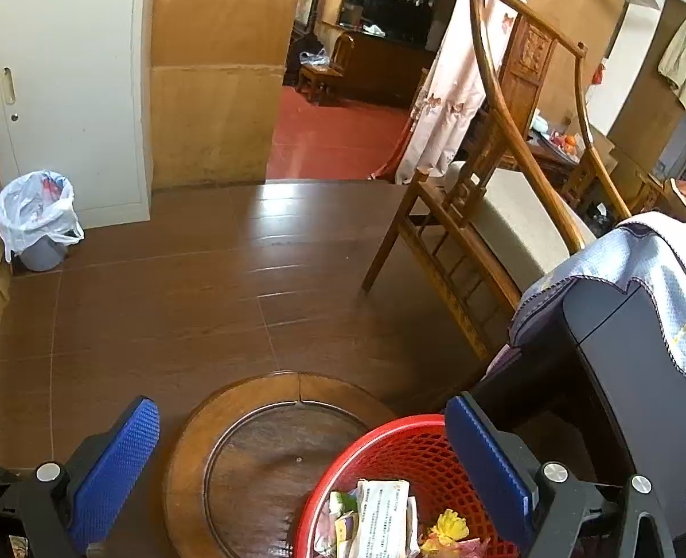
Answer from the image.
Can you tell me which is farther away, the spot at pixel (57, 264) or the spot at pixel (501, 450)? Tell me briefly.
The spot at pixel (57, 264), it's more distant.
Which of the spot at pixel (70, 262) and the spot at pixel (411, 260) is the camera farther from? Tell me briefly.
The spot at pixel (411, 260) is further.
how far is it the spot at pixel (219, 372) to the spot at pixel (453, 254)
Use mm. Tell me briefly.
Approximately 644 millimetres.
What distance separates the spot at pixel (453, 254) from the camera, in mm? Tell me briefly.
It's about 847 millimetres away.
If you measured from the camera, would the spot at pixel (219, 372) or the spot at pixel (546, 512) be closer? Tell me briefly.
The spot at pixel (546, 512) is in front.
How far is the spot at pixel (546, 512) from the spot at pixel (70, 262), in mm? Tell me briefly.
About 1191 millimetres apart.
